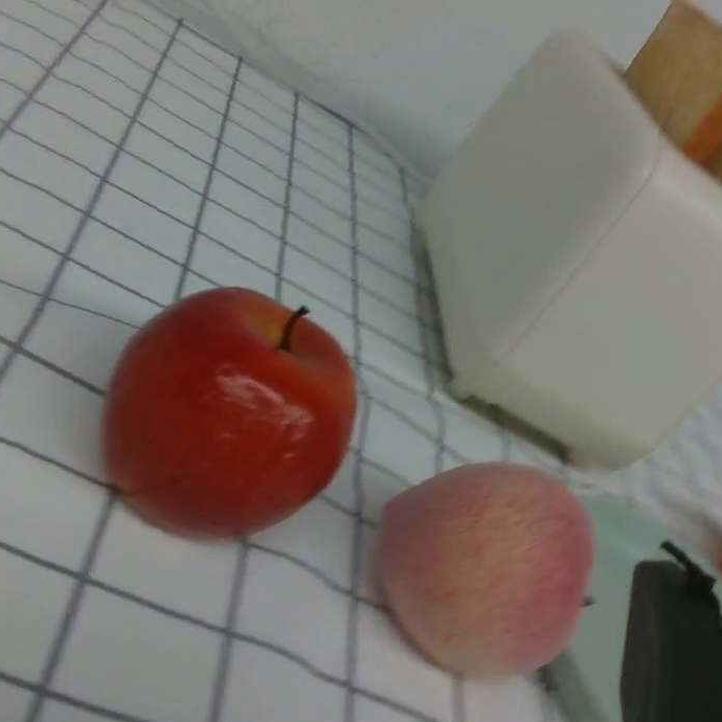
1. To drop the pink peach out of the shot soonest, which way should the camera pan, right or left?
Left
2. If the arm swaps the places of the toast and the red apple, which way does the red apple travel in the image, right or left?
Right
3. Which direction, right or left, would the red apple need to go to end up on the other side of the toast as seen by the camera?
Right
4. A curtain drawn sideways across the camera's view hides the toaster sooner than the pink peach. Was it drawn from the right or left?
Right
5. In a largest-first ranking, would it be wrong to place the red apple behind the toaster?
No
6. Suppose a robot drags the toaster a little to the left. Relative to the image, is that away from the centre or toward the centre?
Toward the centre
